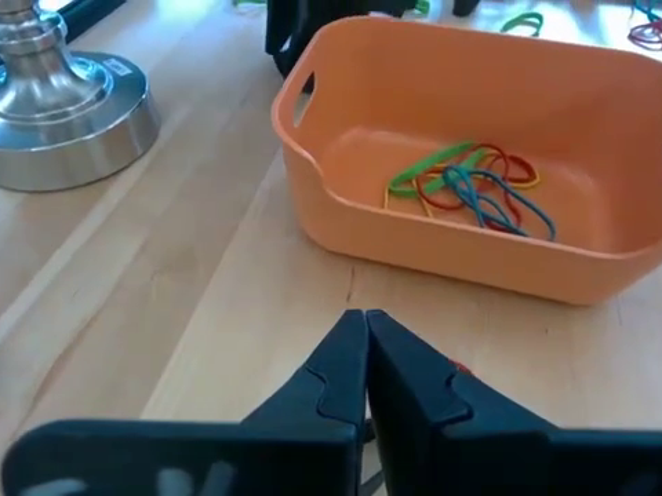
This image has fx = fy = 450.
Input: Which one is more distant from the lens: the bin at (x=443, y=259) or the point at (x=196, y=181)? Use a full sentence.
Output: As for the bin at (x=443, y=259) and the point at (x=196, y=181), the farther away is the point at (x=196, y=181).
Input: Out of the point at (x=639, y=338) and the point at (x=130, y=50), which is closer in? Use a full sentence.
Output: Between the point at (x=639, y=338) and the point at (x=130, y=50), the one closer to the camera is the point at (x=639, y=338).
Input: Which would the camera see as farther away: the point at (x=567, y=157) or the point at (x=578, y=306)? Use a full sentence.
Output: Measured from the camera, the farther of the point at (x=567, y=157) and the point at (x=578, y=306) is the point at (x=567, y=157).
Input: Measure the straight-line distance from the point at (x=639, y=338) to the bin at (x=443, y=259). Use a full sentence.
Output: The actual distance between the point at (x=639, y=338) and the bin at (x=443, y=259) is close to 10.6 cm.
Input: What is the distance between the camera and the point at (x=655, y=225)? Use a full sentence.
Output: Seen from the camera, the point at (x=655, y=225) lies at a depth of 23.7 cm.
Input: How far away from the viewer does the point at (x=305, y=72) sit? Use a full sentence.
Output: The point at (x=305, y=72) appears at a camera distance of 24.7 cm.
